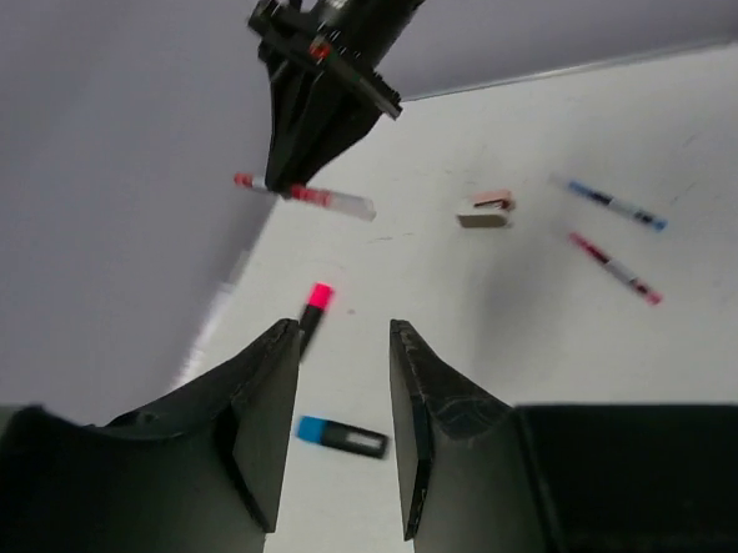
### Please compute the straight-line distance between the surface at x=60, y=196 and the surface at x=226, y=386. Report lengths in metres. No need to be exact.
Roughly 0.57 metres.

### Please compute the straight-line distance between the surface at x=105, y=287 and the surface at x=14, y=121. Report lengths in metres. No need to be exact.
Roughly 0.21 metres.

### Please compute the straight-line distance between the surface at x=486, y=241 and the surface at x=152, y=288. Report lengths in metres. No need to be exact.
Roughly 0.44 metres.

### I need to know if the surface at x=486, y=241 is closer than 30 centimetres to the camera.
no

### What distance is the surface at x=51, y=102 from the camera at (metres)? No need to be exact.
Approximately 0.53 metres.

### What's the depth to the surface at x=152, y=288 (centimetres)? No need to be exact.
It's about 65 centimetres away.

